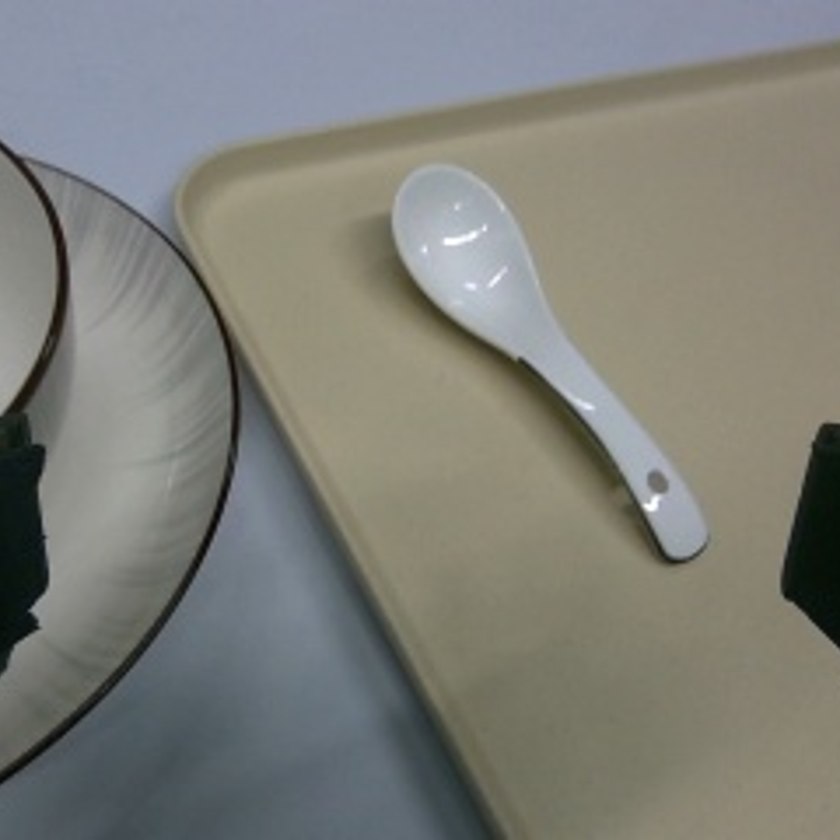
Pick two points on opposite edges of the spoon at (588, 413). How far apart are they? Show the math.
Actual size ≈ 13.7 cm
Edges: (411, 177), (694, 555)
Size in pixels = sqrt((694 - 411)^2 + (555 - 177)^2) = 472 px
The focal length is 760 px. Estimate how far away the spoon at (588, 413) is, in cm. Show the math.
Depth = focal length * actual size / size in pixels = 760 * 13.7 / 472 = 22.1 cm
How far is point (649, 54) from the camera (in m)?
0.360
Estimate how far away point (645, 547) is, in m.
0.200
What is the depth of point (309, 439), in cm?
20.4
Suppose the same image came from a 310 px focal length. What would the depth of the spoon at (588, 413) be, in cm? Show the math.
Depth = focal length * actual size / size in pixels = 310 * 13.7 / 472 = 9.0 cm
